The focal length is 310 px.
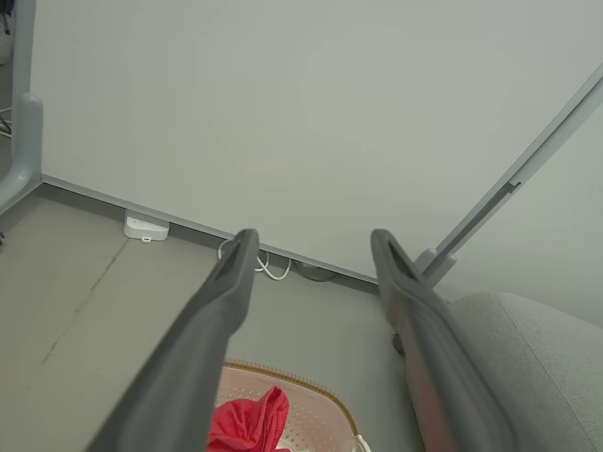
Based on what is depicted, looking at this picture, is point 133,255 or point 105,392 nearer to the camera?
point 105,392

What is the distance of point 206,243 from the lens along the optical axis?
82.8cm

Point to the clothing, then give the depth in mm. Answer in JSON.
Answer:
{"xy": [251, 420], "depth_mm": 386}

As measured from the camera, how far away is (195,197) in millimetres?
704

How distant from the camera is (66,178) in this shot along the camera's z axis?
2.183ft

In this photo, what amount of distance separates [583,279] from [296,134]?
1074mm

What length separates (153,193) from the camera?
0.694m

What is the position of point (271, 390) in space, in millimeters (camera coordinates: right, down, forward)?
(-38, 210, 396)

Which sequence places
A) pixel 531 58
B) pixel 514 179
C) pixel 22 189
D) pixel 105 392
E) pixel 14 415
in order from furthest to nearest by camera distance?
pixel 514 179
pixel 22 189
pixel 531 58
pixel 105 392
pixel 14 415

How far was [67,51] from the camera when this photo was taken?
522 mm

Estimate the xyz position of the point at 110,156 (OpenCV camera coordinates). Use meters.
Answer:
(-0.387, -0.143, 0.637)

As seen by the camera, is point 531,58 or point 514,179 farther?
point 514,179

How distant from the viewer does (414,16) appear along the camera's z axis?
0.499 m

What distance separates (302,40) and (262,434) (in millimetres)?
595

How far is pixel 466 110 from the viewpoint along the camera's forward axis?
600 mm

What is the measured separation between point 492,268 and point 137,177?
990 mm

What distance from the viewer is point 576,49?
529 mm

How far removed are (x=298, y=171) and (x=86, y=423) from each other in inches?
21.65
